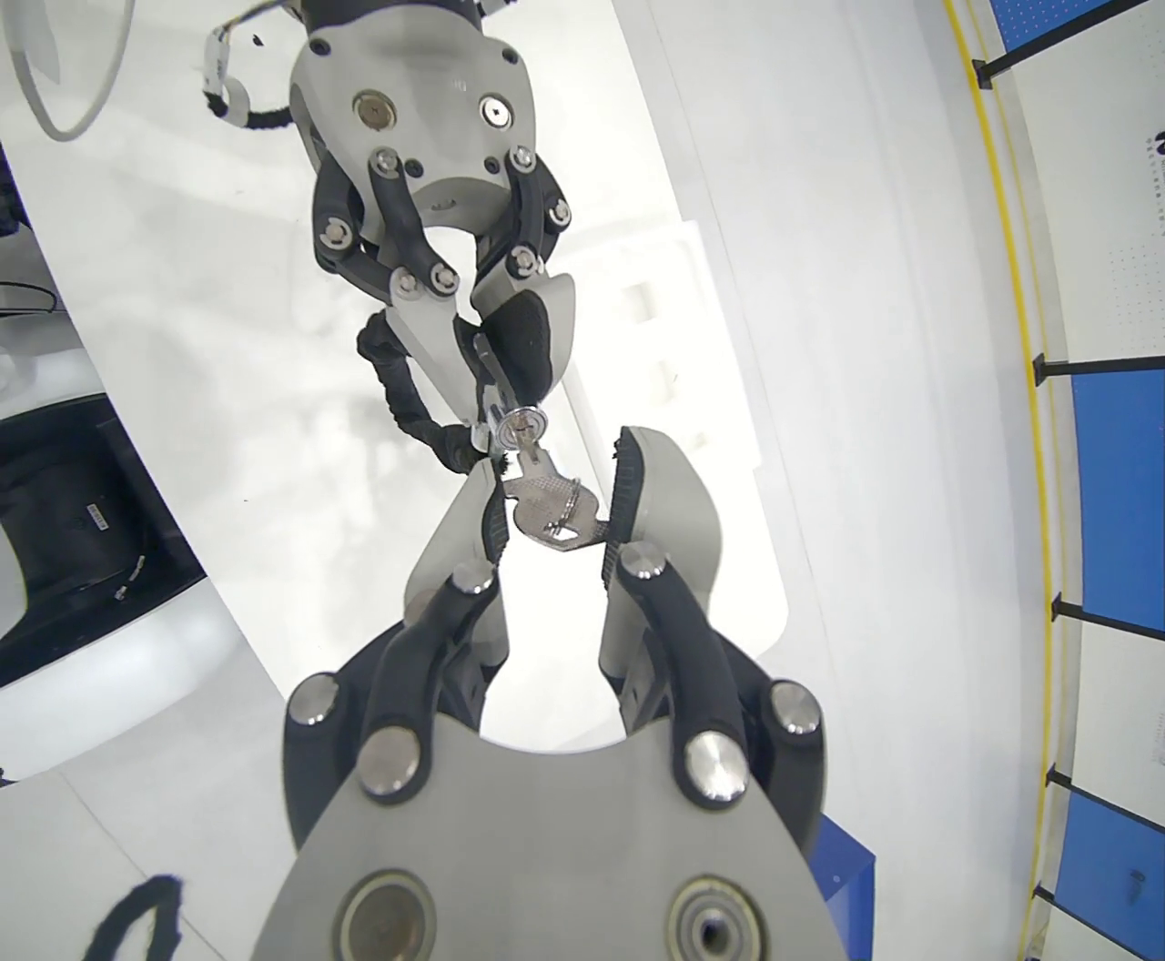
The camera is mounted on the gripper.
What width must the gripper clear to close on the small metal key? (in cm) Round it.
3

